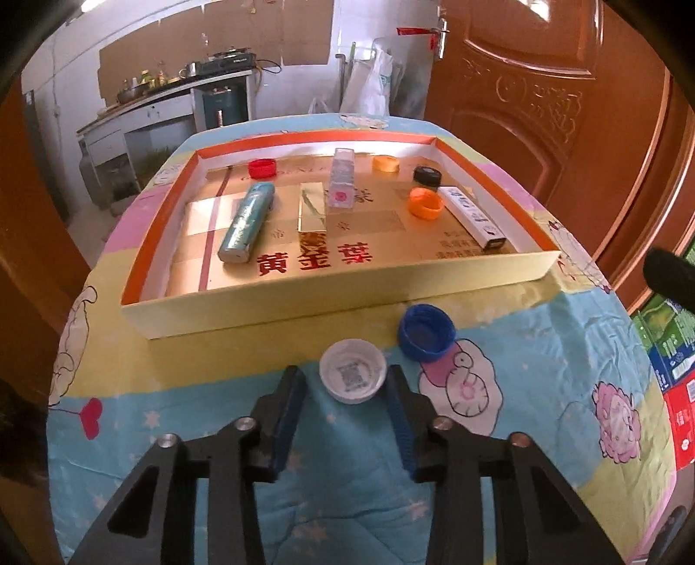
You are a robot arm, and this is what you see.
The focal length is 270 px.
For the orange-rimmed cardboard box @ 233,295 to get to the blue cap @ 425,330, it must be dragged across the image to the right.
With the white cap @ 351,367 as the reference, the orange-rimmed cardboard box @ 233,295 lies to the left in the picture.
